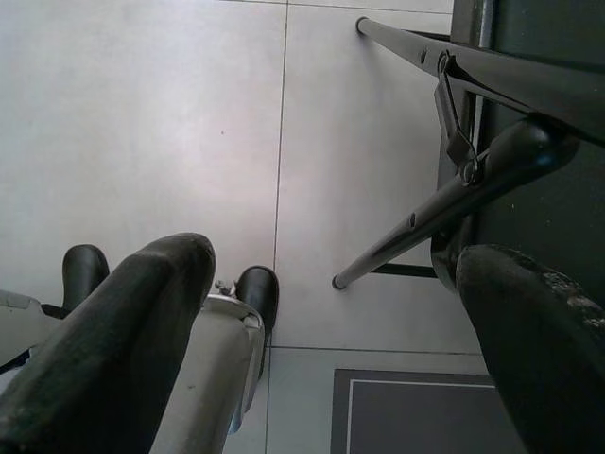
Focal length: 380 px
Q: Pixel (x=69, y=226) — depth?
A: The depth is 60.9 centimeters.
Q: Can you tell how far pixel (x=85, y=47) is from the camera?
A: Roughly 60.0 centimeters.
Q: Depth estimate for pixel (x=83, y=316), please.
A: It's roughly 5.9 centimeters from the lens.
Q: How far back from the lens is pixel (x=126, y=321)?
A: Roughly 6.1 centimeters from the viewpoint.
Q: depth from camera for pixel (x=242, y=211)
A: Somewhere near 62.1 centimeters.
Q: Is it more than 30 centimeters from the camera to pixel (x=167, y=66)?
A: yep
Q: How much distance separates the camera from pixel (x=112, y=153)?
A: Approximately 60.7 centimeters.
